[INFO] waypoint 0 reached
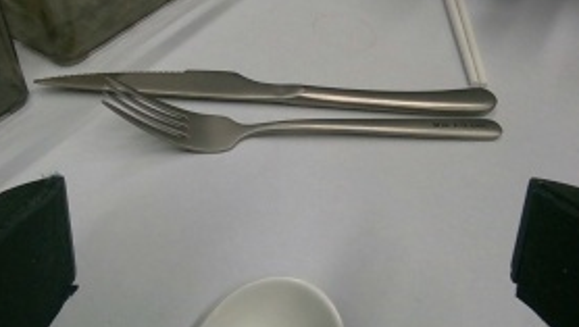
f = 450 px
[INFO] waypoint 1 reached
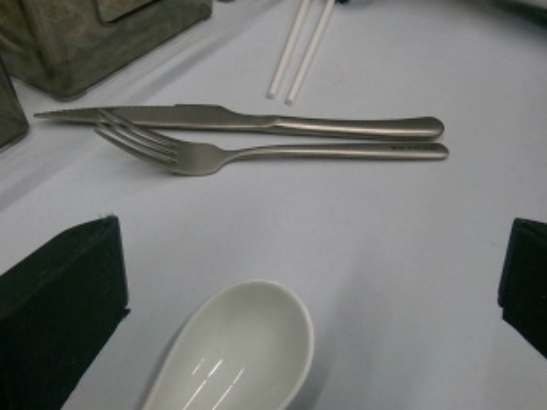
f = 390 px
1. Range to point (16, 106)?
19.1 cm.
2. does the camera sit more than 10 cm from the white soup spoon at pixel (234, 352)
Yes.
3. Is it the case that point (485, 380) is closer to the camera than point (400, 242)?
Yes.
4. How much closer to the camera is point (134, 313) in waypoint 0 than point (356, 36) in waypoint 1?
17.0 cm.
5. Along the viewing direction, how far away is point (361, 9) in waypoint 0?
30.6 cm.
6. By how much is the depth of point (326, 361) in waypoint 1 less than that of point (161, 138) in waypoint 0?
5.1 cm.
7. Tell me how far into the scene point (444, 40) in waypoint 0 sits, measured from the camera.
29.4 cm.
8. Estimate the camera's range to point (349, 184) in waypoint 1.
20.5 cm.
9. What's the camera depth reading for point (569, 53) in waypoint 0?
30.5 cm.
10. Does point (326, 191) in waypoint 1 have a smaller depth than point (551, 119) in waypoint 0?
Yes.
